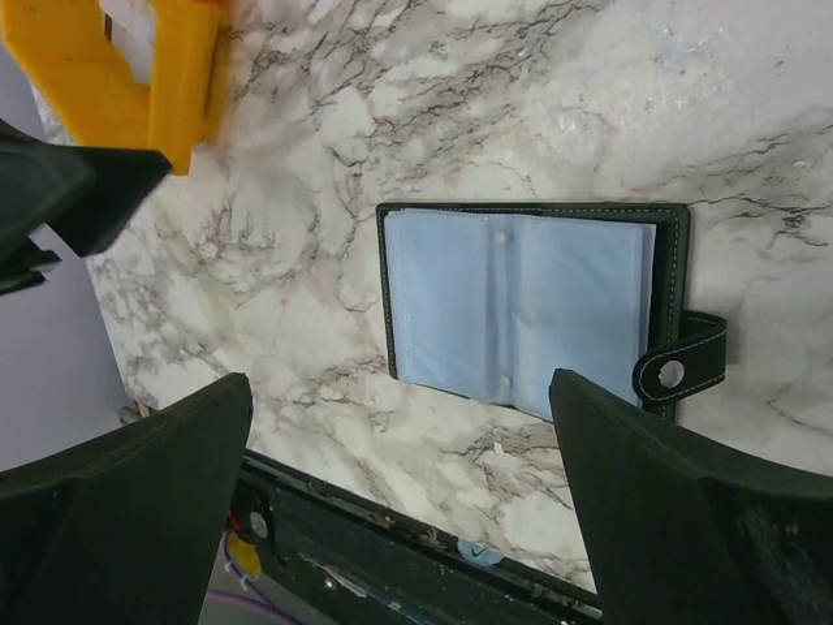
Q1. Would you say the gripper sits to the left of the yellow bin at x=56, y=39? True or false?
A1. False

Q2. Judging by the photo, is the yellow bin at x=56, y=39 more to the left or more to the right than the card holder at x=504, y=293?
A2. Left

Q3. Would you say the card holder at x=504, y=293 is farther from the viewer than the yellow bin at x=56, y=39, or closer to the viewer?
A3. Closer

Q4. Relative to the photo, should the card holder at x=504, y=293 be pushed down or up so it arrives at the yellow bin at x=56, y=39?
A4. Up

